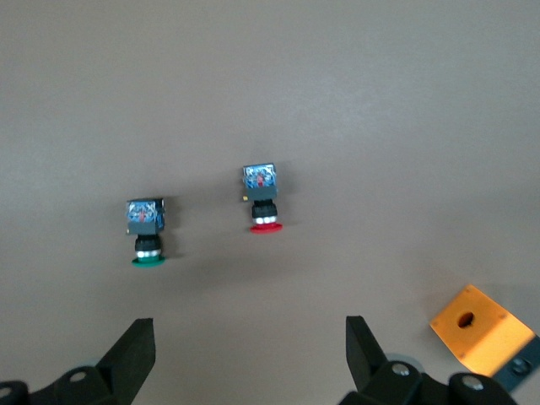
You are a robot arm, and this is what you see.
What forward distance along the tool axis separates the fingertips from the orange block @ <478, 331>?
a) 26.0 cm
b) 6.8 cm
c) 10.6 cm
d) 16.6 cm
d
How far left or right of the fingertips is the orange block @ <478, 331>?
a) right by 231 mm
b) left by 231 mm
a
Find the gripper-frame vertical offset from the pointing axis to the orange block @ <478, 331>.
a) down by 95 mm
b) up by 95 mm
a
